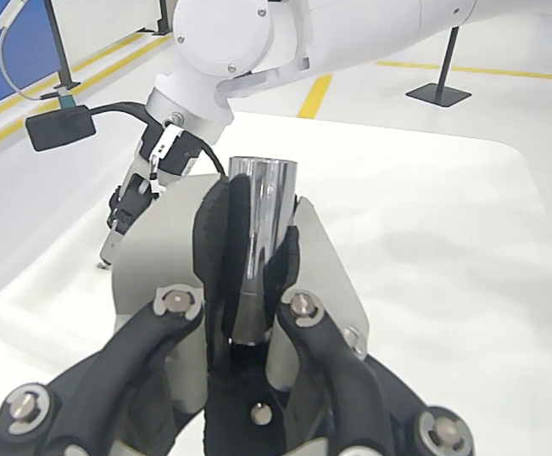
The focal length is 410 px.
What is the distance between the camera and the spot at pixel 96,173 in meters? 1.79
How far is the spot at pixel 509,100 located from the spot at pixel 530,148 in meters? 0.58
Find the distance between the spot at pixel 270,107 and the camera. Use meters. 2.42
